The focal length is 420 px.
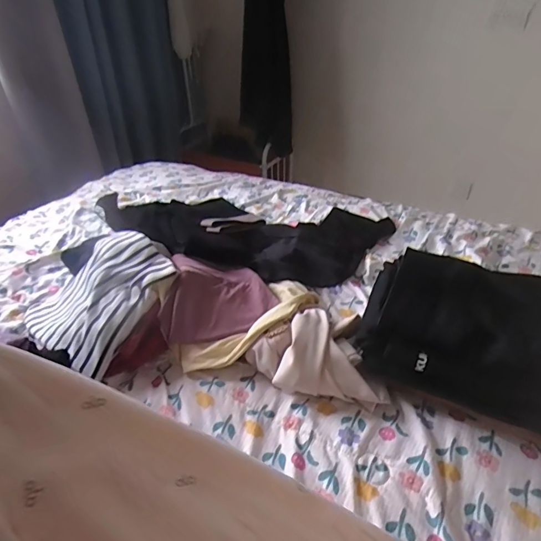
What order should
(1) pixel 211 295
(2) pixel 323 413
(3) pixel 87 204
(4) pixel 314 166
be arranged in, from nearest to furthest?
(2) pixel 323 413
(1) pixel 211 295
(3) pixel 87 204
(4) pixel 314 166

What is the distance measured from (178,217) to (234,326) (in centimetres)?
45.4

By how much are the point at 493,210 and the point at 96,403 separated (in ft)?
7.07

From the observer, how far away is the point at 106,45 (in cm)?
193.0

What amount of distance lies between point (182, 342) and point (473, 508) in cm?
50.0

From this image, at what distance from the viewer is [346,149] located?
229.3cm

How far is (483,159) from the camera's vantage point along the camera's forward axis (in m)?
2.02

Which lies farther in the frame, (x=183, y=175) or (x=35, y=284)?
(x=183, y=175)

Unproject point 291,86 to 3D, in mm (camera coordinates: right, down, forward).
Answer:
(108, -932, 2127)

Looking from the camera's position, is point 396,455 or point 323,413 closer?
point 396,455

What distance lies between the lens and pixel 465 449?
2.006 ft

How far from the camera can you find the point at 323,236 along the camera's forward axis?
41.31 inches

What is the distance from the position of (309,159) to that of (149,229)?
142.7 centimetres

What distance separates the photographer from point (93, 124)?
2092 millimetres

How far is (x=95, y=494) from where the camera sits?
40.7 cm

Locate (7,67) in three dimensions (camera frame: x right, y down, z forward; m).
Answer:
(-1.012, -0.780, 1.614)

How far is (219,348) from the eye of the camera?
0.74 meters

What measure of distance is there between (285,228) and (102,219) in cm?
52.0

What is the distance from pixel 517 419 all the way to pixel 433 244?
1.777ft

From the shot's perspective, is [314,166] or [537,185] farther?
[314,166]

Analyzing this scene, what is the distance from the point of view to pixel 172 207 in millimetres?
1196

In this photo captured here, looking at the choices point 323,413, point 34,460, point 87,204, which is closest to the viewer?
point 34,460

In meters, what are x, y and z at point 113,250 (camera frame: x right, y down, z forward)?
(-0.314, -0.041, 0.840)
